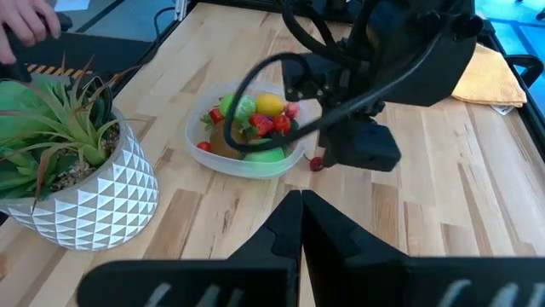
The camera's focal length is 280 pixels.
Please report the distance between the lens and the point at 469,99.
Around 505 millimeters.

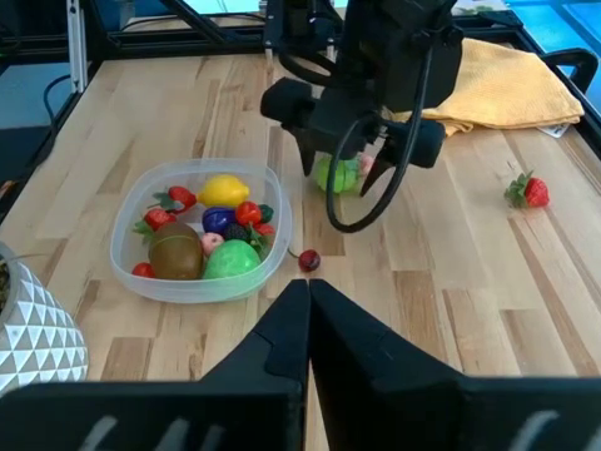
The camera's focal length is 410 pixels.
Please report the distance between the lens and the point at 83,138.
Around 556 millimeters.

